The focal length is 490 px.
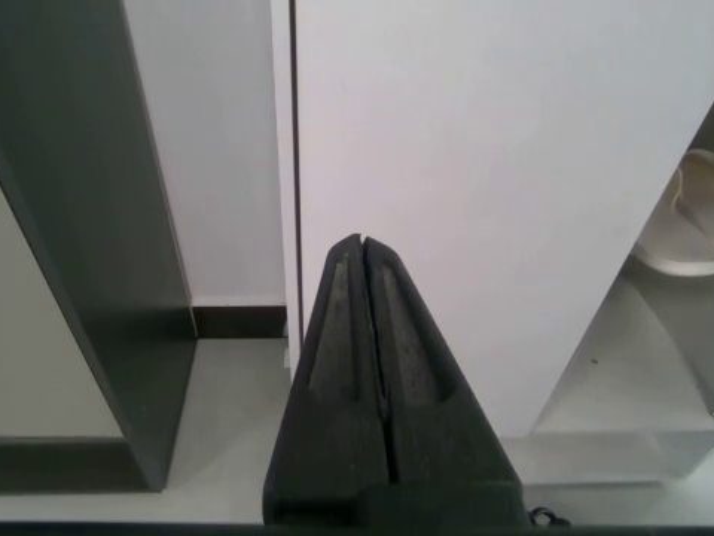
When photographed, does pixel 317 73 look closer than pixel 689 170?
Yes

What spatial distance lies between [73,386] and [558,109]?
1.517 ft

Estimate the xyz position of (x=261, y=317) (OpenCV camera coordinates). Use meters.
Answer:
(-0.154, 0.080, 0.757)

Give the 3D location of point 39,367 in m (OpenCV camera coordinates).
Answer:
(-0.289, 0.090, 0.415)

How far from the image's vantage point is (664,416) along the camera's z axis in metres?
0.57

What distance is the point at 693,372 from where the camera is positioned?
59.9cm

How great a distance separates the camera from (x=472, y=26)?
259 mm

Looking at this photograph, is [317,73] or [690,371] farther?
[690,371]

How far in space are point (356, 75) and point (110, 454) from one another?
1.658 feet

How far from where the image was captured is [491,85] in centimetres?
28.0

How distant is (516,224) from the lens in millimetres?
344

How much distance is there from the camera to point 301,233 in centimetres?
34.1

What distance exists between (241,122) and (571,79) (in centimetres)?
38.0

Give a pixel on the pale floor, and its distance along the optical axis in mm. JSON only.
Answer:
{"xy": [220, 402], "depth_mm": 687}

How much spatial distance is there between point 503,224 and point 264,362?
501mm

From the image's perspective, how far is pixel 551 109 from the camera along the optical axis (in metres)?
0.29

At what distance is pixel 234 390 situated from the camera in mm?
702

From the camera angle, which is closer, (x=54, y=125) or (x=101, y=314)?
(x=54, y=125)
